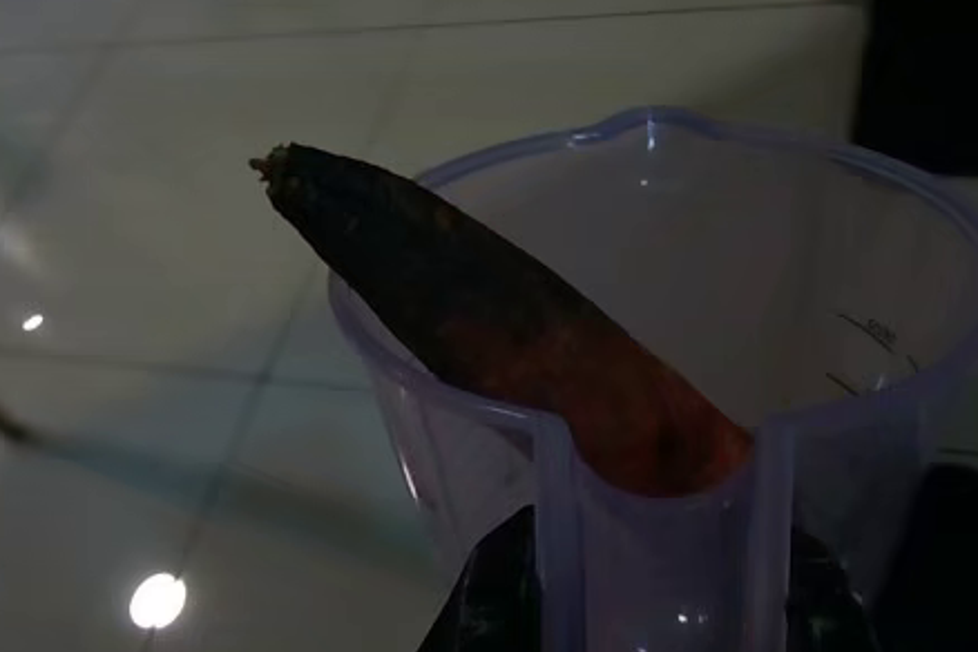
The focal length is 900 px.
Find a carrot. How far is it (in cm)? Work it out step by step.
Location: (487, 329)
Edge pixels: (449, 383), (534, 260)
Span in the image = √((534 − 449)² + (383 − 260)²) = 150 px
Real span ≈ 1.9 cm
Depth = focal length × real span / span in the image = 900 × 1.9 / 150 = 11.4 cm
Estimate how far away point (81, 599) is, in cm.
89.1
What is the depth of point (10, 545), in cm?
93.4
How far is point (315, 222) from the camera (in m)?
0.102
